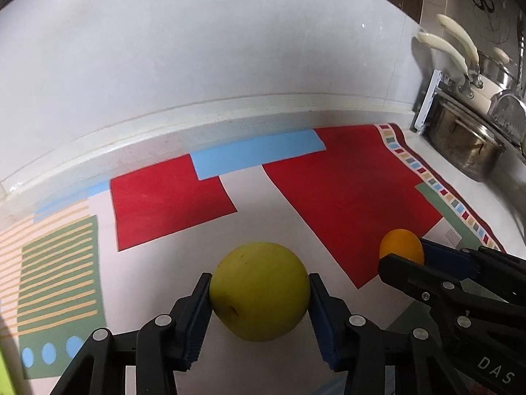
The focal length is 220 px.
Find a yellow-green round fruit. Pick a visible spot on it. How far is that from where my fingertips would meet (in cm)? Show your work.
Where the fingertips would meet: pixel (259, 279), depth ≈ 13.1 cm
Yellow-green round fruit: pixel (259, 286), depth ≈ 8.9 cm
Forward = object depth - fingertip depth = 8.9 - 13.1 = -4.2 cm
Right of the fingertips ≈ 0.0 cm
Down from the fingertips ≈ -0.8 cm
Total distance = sqrt(forward^2 + right^2 + down^2) = sqrt((-4.2)^2 + 0.0^2 + (-0.8)^2) = 4.3 cm
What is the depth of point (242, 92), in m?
0.22
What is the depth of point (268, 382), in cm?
10.5
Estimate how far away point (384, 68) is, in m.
0.27
